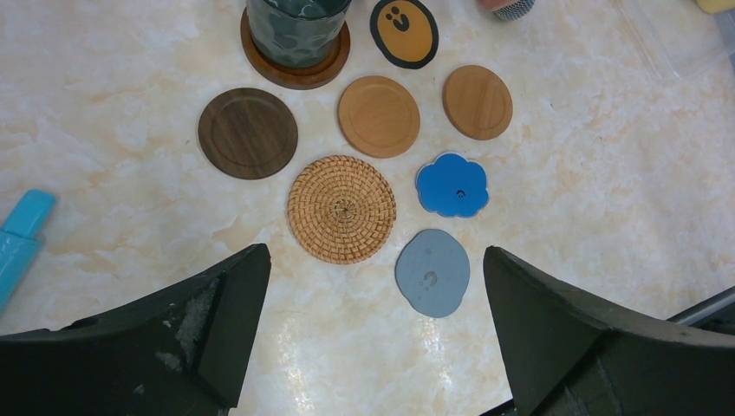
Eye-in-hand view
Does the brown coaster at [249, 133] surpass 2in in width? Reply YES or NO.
YES
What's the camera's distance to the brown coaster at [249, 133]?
35.3cm
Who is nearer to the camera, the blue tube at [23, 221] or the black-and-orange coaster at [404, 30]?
the blue tube
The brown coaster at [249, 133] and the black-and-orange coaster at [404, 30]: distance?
21.3cm
